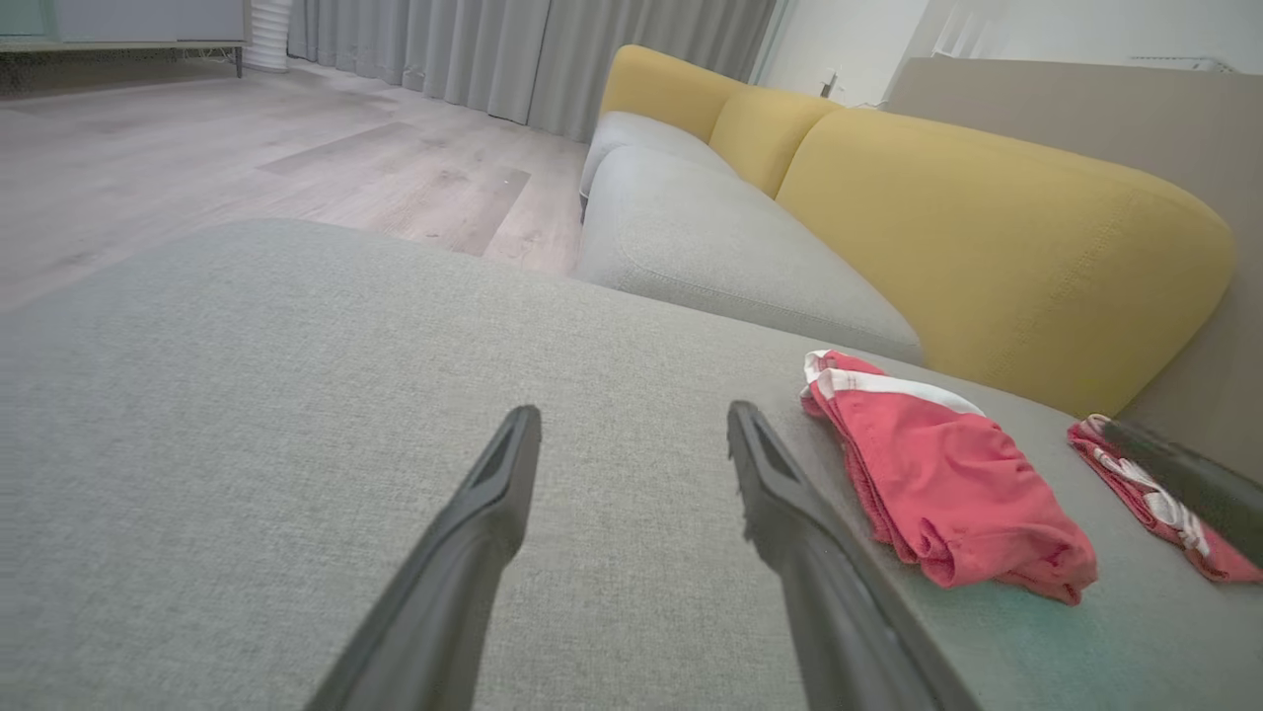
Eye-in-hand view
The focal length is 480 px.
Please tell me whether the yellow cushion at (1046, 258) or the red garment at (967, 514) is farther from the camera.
yellow cushion
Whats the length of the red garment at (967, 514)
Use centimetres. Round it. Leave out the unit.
20
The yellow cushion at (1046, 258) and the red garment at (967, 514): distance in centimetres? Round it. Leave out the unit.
65
